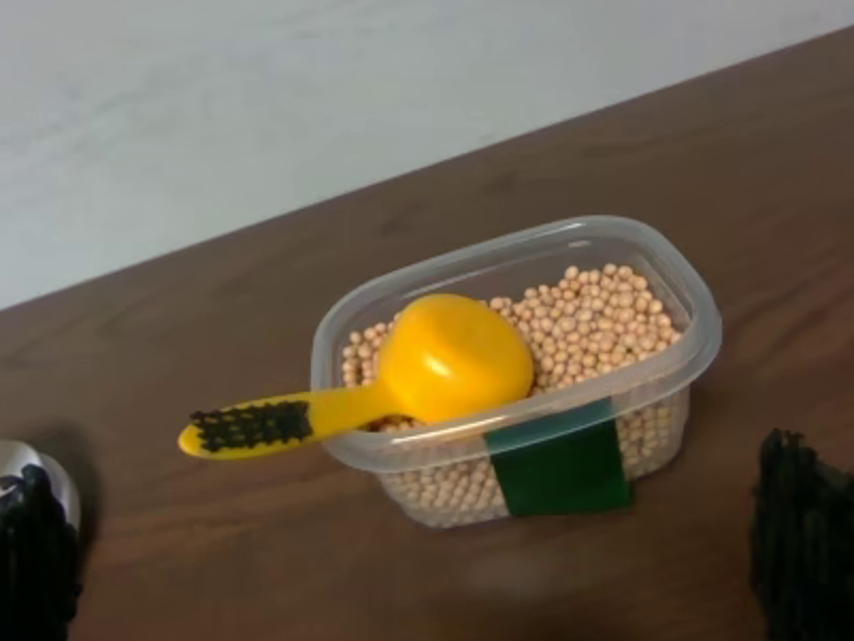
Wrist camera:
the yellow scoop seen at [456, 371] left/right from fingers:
right 2.4cm
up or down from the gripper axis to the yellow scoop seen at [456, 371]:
down
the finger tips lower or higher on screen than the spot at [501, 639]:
higher
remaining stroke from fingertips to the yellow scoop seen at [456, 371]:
15.7cm
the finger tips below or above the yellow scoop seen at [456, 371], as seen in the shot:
below
